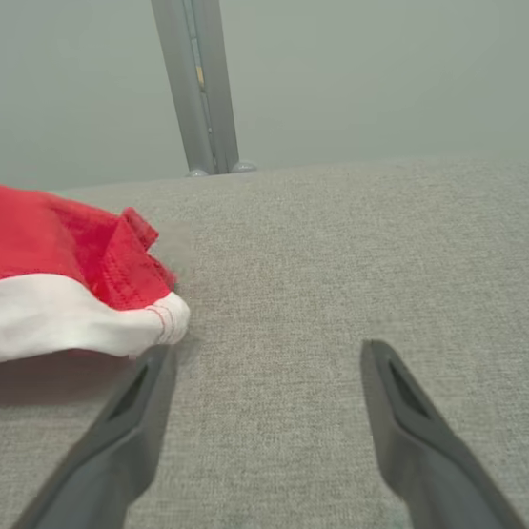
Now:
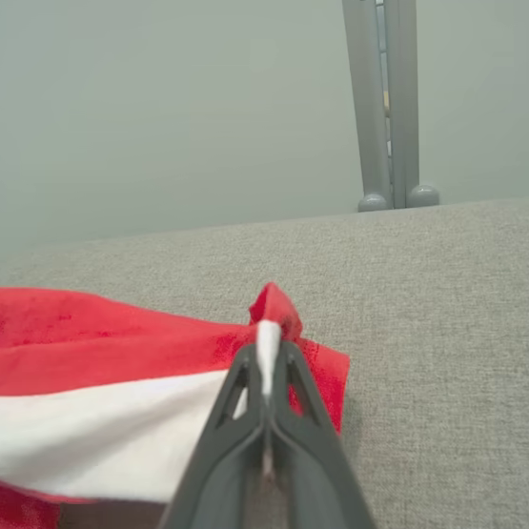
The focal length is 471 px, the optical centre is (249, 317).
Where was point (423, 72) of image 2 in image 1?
[231, 53]
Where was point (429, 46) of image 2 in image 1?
[234, 28]
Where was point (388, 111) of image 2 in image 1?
[203, 89]
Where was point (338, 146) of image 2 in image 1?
[159, 120]
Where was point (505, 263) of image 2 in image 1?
[245, 217]
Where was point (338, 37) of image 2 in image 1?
[148, 12]
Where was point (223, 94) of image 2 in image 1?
[36, 62]
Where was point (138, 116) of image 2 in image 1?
out of view
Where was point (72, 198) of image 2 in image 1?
out of view
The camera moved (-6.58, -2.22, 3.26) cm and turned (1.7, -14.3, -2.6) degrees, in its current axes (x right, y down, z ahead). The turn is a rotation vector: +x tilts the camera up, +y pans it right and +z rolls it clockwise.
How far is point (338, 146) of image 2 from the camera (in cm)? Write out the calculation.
Match in image 1: (159, 120)
Lens distortion: small
Without the rotation = (159, 120) rotated by (-1.7, 14.3, 2.6) degrees = (286, 138)
Shift in x = 286 - 338 = -52 px
Pixels from centre = 286 - 249 = 37 px
Depth = (focal length · move right - pixels from centre · move ahead) / shift = (471 · (-6.58) - 37 · 3.26) / (-52) = (-3099.18 - 120.62) / (-52) = -3219.8 / (-52) = 61.9 cm
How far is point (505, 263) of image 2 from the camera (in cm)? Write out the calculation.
Match in image 1: (245, 217)
Lens distortion: small
Without the rotation = (245, 217) rotated by (-1.7, 14.3, 2.6) degrees = (369, 231)
Shift in x = 369 - 505 = -136 px
Pixels from centre = 369 - 249 = 120 px
Depth = (focal length · move right - pixels from centre · move ahead) / shift = (471 · (-6.58) - 120 · 3.26) / (-136) = (-3099.18 - 391.2) / (-136) = -3490.38 / (-136) = 25.7 cm
